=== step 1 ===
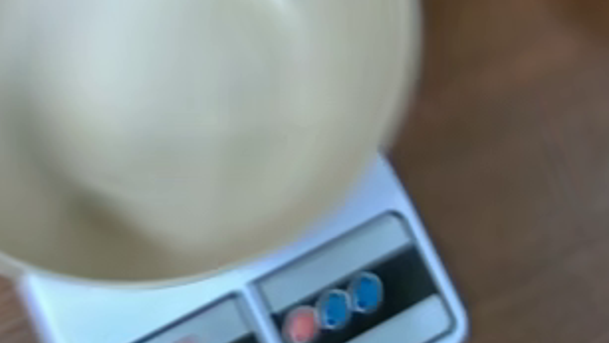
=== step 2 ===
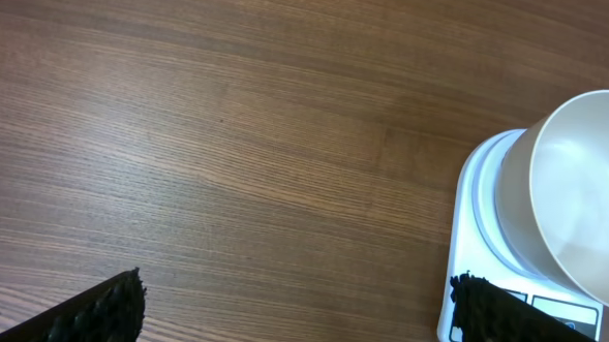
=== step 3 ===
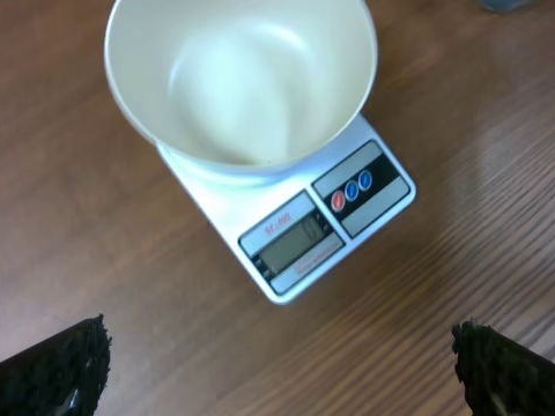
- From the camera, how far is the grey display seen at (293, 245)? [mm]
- 292 mm, roughly.
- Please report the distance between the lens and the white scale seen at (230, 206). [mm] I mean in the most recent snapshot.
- About 293 mm from the camera.
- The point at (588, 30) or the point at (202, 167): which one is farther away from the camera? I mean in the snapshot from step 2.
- The point at (588, 30) is the farther one.
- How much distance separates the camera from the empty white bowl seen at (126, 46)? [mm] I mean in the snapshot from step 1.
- Somewhere near 254 mm.
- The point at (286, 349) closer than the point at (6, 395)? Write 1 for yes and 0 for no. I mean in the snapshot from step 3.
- 0
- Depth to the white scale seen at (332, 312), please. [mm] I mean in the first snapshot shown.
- The white scale seen at (332, 312) sits about 259 mm away.
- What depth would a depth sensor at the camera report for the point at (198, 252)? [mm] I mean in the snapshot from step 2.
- About 296 mm from the camera.
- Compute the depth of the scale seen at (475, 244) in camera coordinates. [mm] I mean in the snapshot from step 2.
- Approximately 306 mm.
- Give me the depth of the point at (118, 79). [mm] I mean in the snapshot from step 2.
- It's roughly 316 mm from the lens.
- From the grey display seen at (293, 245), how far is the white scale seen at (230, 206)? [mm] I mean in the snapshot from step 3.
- Around 57 mm.
